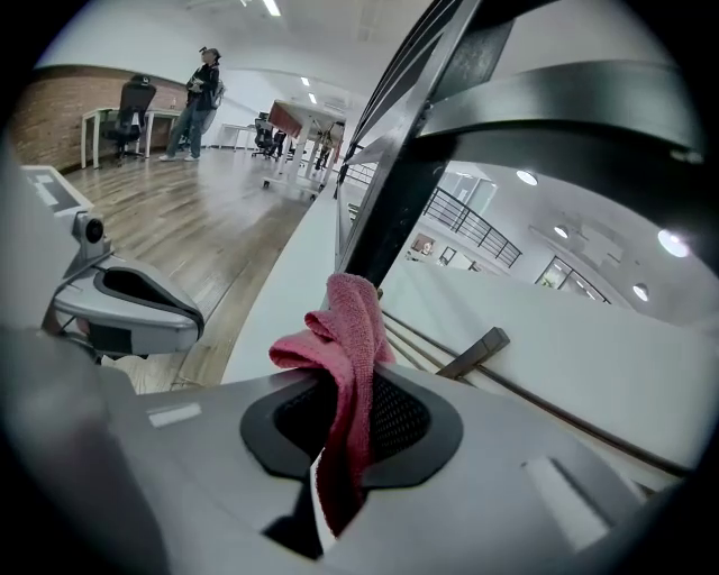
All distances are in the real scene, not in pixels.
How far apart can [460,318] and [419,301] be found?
0.623 m

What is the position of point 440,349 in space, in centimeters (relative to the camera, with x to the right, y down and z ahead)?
(78.5, 68.0, 148.4)

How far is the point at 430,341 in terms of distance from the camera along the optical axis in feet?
5.298

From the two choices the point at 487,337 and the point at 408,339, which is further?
the point at 408,339

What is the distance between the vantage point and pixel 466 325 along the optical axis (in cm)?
128.2

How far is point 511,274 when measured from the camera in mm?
4898

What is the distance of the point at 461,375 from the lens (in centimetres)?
119.4

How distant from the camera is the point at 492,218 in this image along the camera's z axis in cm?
413.3

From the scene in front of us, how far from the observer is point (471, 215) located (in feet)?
13.907

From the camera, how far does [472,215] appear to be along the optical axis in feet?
13.841

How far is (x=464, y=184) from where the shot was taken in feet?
15.096

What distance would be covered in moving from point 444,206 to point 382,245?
17.665 ft

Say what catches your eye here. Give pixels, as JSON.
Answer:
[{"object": "standing person", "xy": [199, 101]}]

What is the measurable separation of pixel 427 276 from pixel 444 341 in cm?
82.0

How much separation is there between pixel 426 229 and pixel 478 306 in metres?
3.476

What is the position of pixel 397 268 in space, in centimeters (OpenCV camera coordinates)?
(59.3, -18.2, 267.9)

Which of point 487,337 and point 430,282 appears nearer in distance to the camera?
point 487,337

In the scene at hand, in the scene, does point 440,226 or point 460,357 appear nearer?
point 460,357
